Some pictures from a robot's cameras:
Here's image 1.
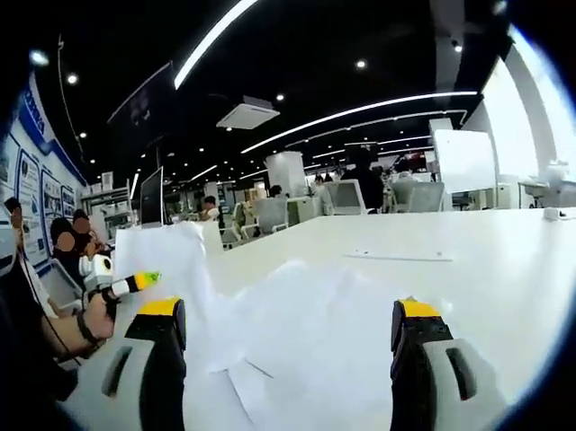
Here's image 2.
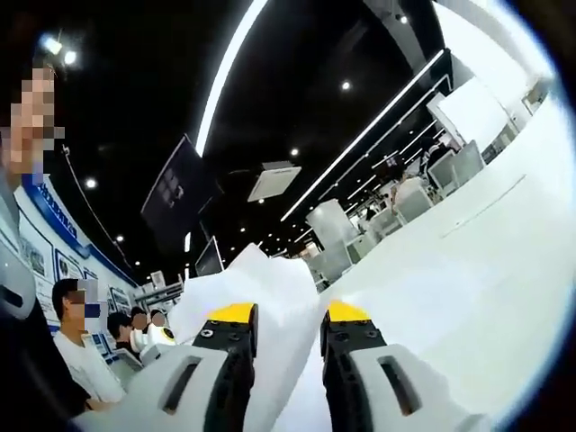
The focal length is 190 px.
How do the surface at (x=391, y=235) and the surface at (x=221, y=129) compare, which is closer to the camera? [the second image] Looks like the surface at (x=391, y=235).
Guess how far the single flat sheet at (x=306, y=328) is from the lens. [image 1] It's 0.24m away.
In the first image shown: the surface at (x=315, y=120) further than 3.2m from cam Yes.
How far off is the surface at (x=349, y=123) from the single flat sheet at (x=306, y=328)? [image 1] Somewhere around 5.60m.
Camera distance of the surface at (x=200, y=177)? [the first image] 4.69m, roughly.
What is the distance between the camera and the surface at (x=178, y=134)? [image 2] About 2.10m from the camera.
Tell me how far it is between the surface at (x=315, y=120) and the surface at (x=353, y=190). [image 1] About 3.09m.
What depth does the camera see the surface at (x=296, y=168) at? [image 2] 3.56m.
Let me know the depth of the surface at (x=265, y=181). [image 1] 5.40m from the camera.
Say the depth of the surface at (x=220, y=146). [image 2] The surface at (x=220, y=146) sits about 2.62m away.
